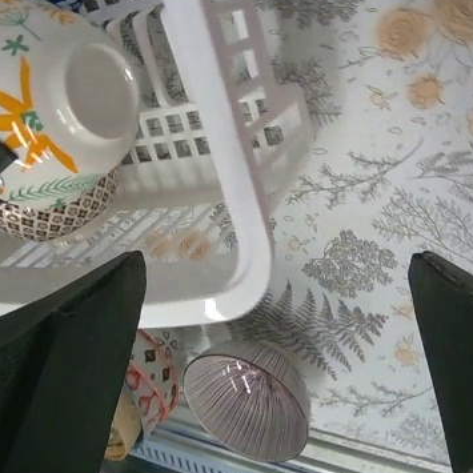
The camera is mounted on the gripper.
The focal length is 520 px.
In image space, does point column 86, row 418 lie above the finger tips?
No
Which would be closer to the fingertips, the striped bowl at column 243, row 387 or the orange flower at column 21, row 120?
The orange flower
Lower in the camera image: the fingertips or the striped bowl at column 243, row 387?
The striped bowl at column 243, row 387
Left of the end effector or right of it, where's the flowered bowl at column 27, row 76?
Left
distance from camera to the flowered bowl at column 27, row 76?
260 mm
